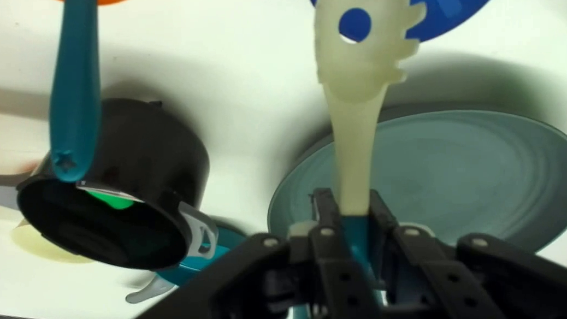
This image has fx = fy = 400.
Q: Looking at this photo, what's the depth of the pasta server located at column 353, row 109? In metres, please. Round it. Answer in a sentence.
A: The estimated depth of the pasta server located at column 353, row 109 from the camera is 0.14 m.
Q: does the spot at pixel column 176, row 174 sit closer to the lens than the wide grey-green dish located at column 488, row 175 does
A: yes
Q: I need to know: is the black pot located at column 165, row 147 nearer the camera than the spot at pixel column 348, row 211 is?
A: no
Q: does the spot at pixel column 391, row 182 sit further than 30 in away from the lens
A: no
